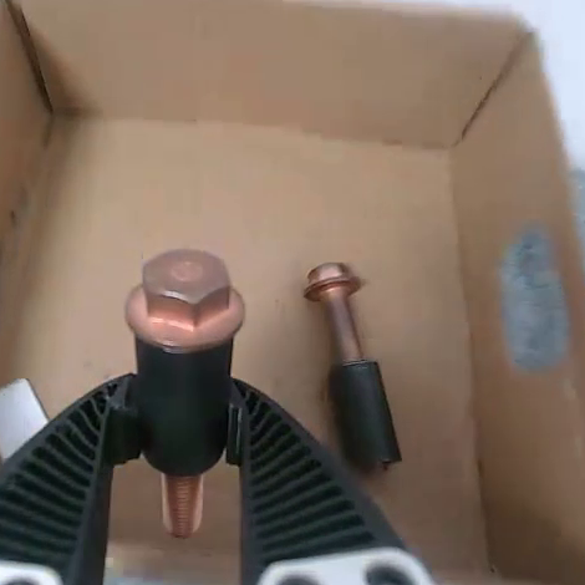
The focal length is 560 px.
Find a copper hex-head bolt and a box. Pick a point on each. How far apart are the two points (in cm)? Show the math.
Copper hex-head bolt: pixel (331, 280), depth ≈ 21.1 cm
Box: pixel (275, 136), depth ≈ 25.3 cm
Difference in the image plane ≈ 6.8 cm
Depth difference = 25.3 - 21.1 = 4.2 cm
Total distance = √(difference in the image plane² + depth difference²) = √(6.8² + 4.2²) = 8.0 cm
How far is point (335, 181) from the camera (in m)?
0.250
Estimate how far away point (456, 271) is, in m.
0.233
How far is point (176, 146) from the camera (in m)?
0.252
